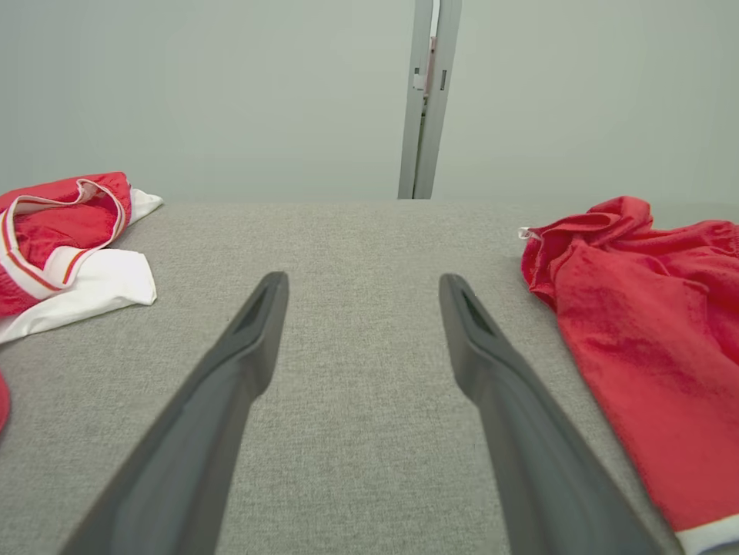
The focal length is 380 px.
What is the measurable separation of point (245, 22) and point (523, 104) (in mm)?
540

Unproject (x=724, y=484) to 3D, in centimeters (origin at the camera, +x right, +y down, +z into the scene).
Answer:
(17.9, 10.4, 19.0)

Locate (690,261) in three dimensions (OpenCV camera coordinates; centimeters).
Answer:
(23.8, -1.2, 28.1)

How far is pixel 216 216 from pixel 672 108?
3.074 feet

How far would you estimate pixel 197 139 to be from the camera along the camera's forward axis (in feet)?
2.296

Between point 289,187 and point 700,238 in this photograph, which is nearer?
point 700,238

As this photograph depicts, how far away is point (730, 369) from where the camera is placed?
218 mm

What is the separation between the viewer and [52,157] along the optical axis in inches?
26.85

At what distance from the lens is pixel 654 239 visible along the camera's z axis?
11.80 inches

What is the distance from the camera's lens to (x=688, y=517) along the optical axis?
0.596 ft

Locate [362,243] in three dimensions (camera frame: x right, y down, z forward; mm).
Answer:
(-7, -34, 375)

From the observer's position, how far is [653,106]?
2.553 ft

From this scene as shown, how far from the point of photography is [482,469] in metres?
0.204

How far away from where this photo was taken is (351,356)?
0.831 ft

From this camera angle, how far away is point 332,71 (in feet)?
2.191

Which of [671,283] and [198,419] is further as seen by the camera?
[671,283]

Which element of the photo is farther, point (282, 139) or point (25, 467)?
point (282, 139)

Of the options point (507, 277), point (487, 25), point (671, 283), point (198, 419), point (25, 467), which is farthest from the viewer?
point (487, 25)

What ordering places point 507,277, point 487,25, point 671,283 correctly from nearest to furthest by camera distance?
point 671,283 < point 507,277 < point 487,25

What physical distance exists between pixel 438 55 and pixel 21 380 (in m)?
0.743

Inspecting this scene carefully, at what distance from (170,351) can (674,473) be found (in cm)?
30.1

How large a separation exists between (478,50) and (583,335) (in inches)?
24.55

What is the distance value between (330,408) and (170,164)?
0.692 m
